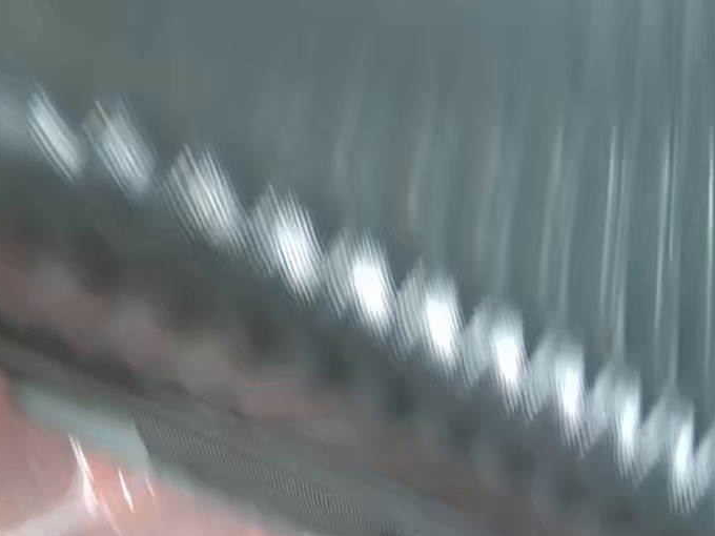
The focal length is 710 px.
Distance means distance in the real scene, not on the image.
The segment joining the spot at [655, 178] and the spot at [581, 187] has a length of 30 mm.
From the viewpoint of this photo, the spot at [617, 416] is 207 mm away.
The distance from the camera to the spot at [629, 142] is 220 mm.
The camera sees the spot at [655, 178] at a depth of 224 mm.
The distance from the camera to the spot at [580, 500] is 221 mm.
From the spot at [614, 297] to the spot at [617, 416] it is 29 mm.
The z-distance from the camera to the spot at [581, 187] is 207 mm.
